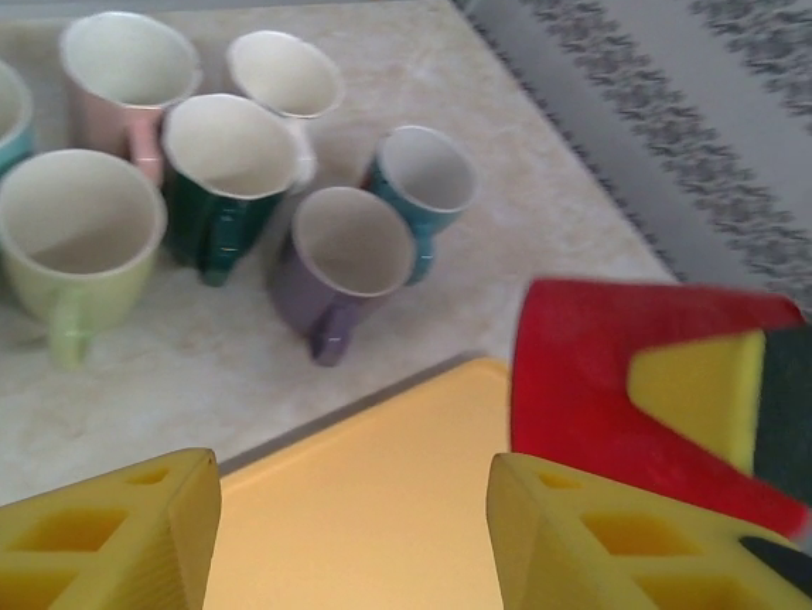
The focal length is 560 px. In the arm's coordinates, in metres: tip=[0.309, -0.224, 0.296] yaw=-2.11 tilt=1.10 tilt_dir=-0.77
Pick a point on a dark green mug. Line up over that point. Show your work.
Dark green mug: pixel (232, 150)
Going straight down, the gripper lands at: (149, 594)
Gap right in the picture ~ -0.008 m (measured in the arm's xy plane; from this camera angle, the point appears right of the landing spot)
Gap up in the picture ~ 0.254 m
Picture right, in the arm's axes = (cos(yaw), sin(yaw)) = (cos(-2.11), sin(-2.11)) = (-0.513, -0.858)
Picture up, in the arm's axes = (-sin(yaw), cos(yaw)) = (0.858, -0.513)
Move = gap right * picture right + gap up * picture up = -0.008 * (-0.513, -0.858) + 0.254 * (0.858, -0.513) = (0.222, -0.123) m
Target = tip + move = (0.309, -0.224) + (0.222, -0.123) = (0.531, -0.347) m
Distance to move = sqrt(0.222**2 + (-0.123)**2) = 0.254 m
Lined up before moving (within 0.02 m)? 0.254 >= 0.02, so no
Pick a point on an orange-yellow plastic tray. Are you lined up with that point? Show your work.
Orange-yellow plastic tray: pixel (361, 517)
Going straight down, the gripper lands at: (149, 594)
Gap right in the picture ~ 0.126 m
Gap up in the picture ~ 0.050 m
Picture right, in the arm's axes = (cos(yaw), sin(yaw)) = (cos(-2.11), sin(-2.11)) = (-0.513, -0.858)
Picture up, in the arm's axes = (-sin(yaw), cos(yaw)) = (0.858, -0.513)
Move = gap right * picture right + gap up * picture up = 0.126 * (-0.513, -0.858) + 0.050 * (0.858, -0.513) = (-0.022, -0.134) m
Target = tip + move = (0.309, -0.224) + (-0.022, -0.134) = (0.287, -0.358) m
Distance to move = sqrt((-0.022)**2 + (-0.134)**2) = 0.136 m
Lined up (within 0.02 m)? 0.136 >= 0.02, so no
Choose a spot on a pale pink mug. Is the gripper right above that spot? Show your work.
Pale pink mug: pixel (128, 64)
Going straight down, the gripper lands at: (149, 594)
Gap right in the picture ~ -0.086 m
Gap up in the picture ~ 0.298 m
Picture right, in the arm's axes = (cos(yaw), sin(yaw)) = (cos(-2.11), sin(-2.11)) = (-0.513, -0.858)
Picture up, in the arm's axes = (-sin(yaw), cos(yaw)) = (0.858, -0.513)
Move = gap right * picture right + gap up * picture up = -0.086 * (-0.513, -0.858) + 0.298 * (0.858, -0.513) = (0.300, -0.079) m
Target = tip + move = (0.309, -0.224) + (0.300, -0.079) = (0.609, -0.303) m
Distance to move = sqrt(0.300**2 + (-0.079)**2) = 0.310 m
Lined up (within 0.02 m)? 0.310 >= 0.02, so no
